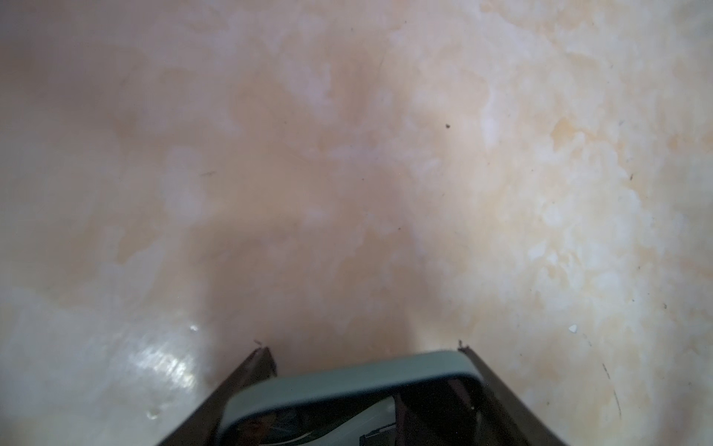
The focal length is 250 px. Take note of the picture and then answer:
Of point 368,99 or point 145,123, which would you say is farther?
point 368,99

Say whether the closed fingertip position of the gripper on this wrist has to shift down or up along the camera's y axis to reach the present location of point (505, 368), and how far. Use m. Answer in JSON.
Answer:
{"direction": "down", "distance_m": 0.026}

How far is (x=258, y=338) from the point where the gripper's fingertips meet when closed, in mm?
40

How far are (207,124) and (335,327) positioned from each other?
8.6cm

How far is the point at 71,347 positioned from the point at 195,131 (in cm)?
7.4

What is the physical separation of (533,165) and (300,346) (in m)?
0.145

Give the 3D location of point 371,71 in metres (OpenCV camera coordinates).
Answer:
(0.004, -0.058, 0.105)

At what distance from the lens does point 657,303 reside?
0.185 metres

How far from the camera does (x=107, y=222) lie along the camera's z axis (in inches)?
3.14

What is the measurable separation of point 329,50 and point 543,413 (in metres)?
0.217

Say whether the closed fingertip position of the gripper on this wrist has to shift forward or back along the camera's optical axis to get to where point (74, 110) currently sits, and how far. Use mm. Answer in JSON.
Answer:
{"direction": "back", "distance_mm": 18}

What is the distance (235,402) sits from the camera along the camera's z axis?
68 millimetres

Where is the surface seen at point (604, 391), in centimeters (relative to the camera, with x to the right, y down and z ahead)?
(16.4, 10.9, 17.0)

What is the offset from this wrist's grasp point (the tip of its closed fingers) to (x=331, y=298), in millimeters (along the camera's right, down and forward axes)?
(-12, -21, 10)

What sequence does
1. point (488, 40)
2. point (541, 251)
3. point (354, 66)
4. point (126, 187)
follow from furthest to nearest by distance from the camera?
point (541, 251), point (488, 40), point (354, 66), point (126, 187)

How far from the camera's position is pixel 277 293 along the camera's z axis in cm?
9.7

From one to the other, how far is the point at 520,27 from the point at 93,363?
22.2 centimetres

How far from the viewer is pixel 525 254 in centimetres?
13.9

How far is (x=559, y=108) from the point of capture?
5.56 inches

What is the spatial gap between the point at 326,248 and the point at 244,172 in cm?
4.1

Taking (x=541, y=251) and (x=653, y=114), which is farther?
(x=653, y=114)

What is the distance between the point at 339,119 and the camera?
10.2 cm

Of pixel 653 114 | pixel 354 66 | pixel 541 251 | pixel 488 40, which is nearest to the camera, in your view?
pixel 354 66

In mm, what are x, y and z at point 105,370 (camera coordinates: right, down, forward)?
(-84, 46, 82)

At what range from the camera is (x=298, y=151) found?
0.097 meters

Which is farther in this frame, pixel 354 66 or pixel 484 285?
pixel 484 285

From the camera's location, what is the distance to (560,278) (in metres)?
0.150
